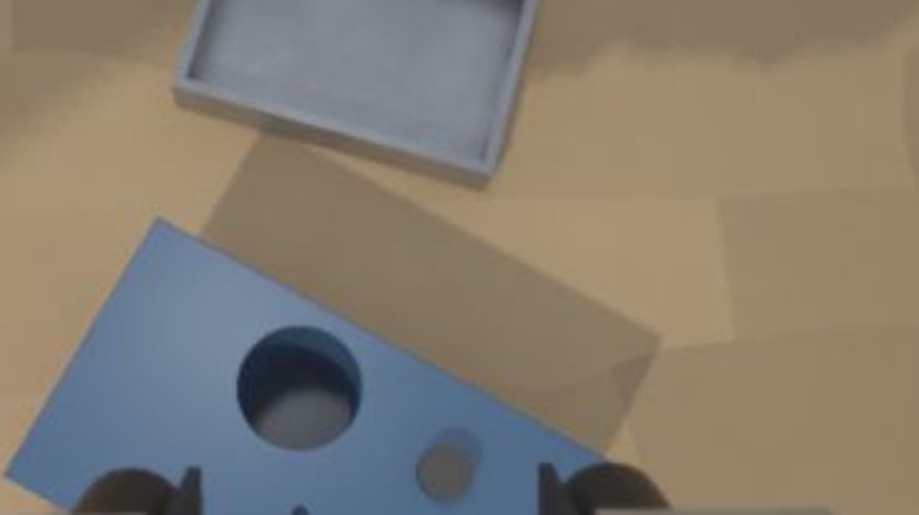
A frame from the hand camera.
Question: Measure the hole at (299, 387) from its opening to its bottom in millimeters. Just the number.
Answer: 57

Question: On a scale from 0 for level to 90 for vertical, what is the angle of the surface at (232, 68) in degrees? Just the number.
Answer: 0

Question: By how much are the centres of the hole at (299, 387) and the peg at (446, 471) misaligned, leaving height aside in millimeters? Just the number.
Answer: 40

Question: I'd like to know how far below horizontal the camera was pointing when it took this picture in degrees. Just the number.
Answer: 74

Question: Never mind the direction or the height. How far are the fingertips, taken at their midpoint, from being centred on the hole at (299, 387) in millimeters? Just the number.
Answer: 36

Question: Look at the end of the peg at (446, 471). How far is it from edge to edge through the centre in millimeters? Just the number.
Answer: 13

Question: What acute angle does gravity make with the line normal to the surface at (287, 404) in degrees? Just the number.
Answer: 0

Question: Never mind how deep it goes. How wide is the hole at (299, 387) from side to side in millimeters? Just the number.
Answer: 31

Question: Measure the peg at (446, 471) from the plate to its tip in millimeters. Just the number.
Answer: 6

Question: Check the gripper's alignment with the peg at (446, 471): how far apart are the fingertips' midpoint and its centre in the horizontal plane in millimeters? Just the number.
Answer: 31

